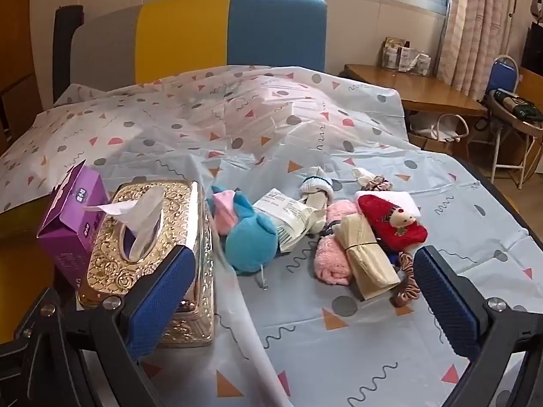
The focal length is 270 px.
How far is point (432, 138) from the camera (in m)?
0.968
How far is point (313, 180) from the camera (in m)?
0.409
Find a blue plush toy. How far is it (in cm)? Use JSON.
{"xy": [250, 248], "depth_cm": 29.0}
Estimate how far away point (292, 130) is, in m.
0.521
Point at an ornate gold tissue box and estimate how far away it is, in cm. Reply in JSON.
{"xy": [183, 223], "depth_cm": 23.6}
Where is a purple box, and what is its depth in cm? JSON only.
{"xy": [85, 185], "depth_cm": 22.1}
